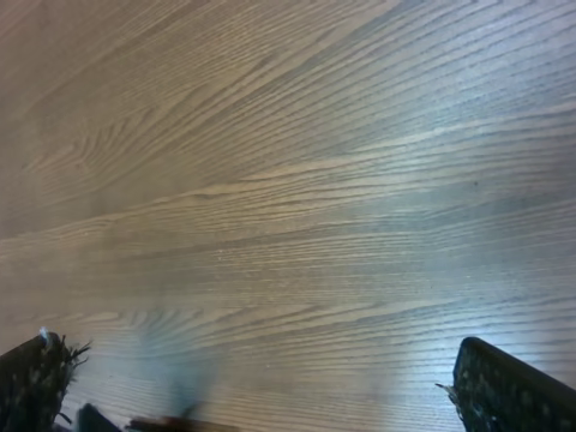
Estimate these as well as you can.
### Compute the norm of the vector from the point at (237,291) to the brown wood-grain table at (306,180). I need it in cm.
18.0 centimeters

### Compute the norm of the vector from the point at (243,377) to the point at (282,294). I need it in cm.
15.0 centimeters

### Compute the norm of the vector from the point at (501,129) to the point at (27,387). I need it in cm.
36.9 centimeters

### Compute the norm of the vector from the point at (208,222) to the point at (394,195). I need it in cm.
24.0 centimeters

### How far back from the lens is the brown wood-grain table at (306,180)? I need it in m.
0.430 meters

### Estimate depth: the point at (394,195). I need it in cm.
39.1 centimeters

